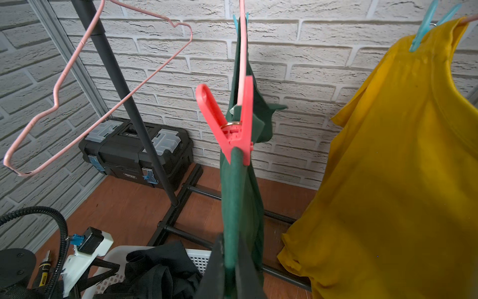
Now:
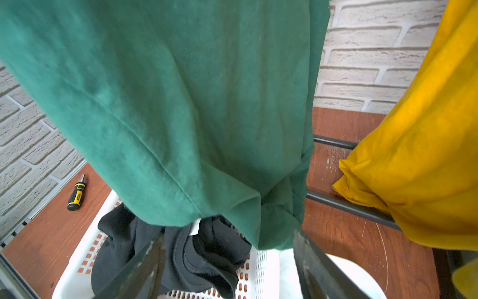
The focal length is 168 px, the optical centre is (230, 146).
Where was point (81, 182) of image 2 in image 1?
[47, 261]
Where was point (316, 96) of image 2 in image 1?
[267, 173]
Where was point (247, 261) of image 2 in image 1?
out of view
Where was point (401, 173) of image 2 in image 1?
[311, 260]
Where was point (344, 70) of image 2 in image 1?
[285, 160]
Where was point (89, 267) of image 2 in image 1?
out of view
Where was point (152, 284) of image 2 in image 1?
on the gripper
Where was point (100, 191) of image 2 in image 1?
hidden
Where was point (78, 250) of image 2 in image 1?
out of view
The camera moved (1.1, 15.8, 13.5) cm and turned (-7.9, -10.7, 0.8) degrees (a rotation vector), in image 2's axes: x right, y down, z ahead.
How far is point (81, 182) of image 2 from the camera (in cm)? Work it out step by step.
Match in image 1: (47, 261)
Lens distortion: small, but non-square pixels can throw off triangulation
Estimated depth: about 53.5 cm
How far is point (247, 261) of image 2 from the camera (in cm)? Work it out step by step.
Match in image 1: out of view, so can't triangulate
Estimated depth: about 32.7 cm
